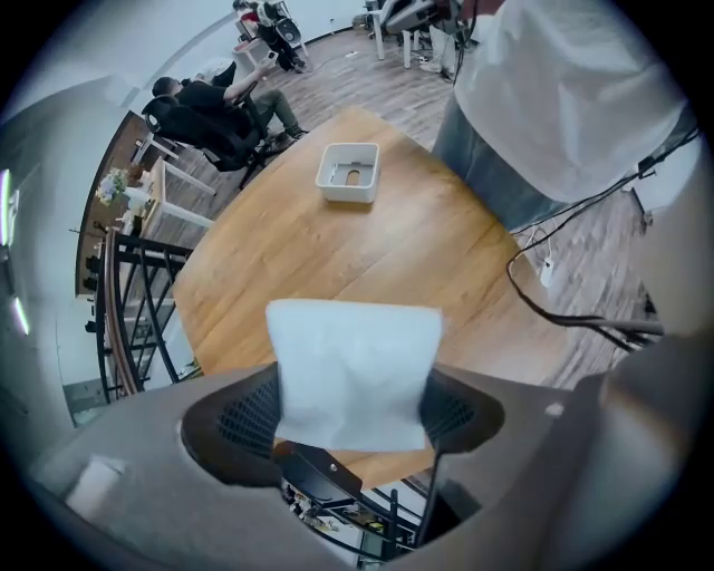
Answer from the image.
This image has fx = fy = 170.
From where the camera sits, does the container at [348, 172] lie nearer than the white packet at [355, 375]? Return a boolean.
false
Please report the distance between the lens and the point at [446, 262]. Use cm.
Somewhere near 33.9 centimetres.
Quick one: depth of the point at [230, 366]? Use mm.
Roughly 413 millimetres from the viewpoint.
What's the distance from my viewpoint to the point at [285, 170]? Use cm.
It's about 42.7 centimetres away.
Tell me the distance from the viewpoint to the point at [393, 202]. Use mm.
Estimated at 367 millimetres.
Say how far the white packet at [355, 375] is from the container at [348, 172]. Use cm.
Best guess: 45.3 centimetres.
